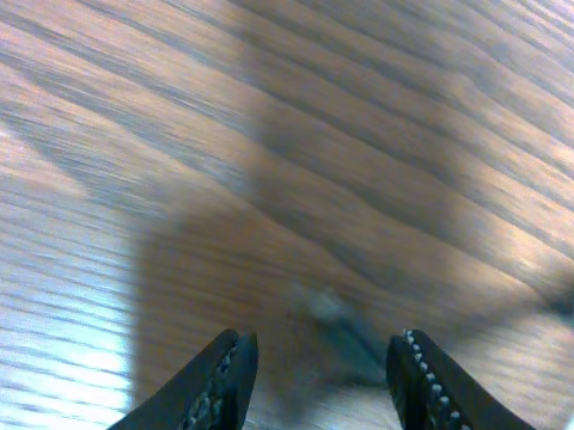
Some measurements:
- the spot at pixel column 403, row 262 depth: 0.112 metres
- the spot at pixel column 25, row 25 depth from viewpoint: 0.103 metres
- the spot at pixel column 372, row 149 distance to camera: 0.113 metres
- the spot at pixel column 428, row 223 depth (from camera): 0.114 metres
- the spot at pixel column 29, row 247 observed depth: 0.101 metres
- 3D dist the spot at pixel column 29, row 247 to the spot at pixel column 403, row 262: 0.098 metres
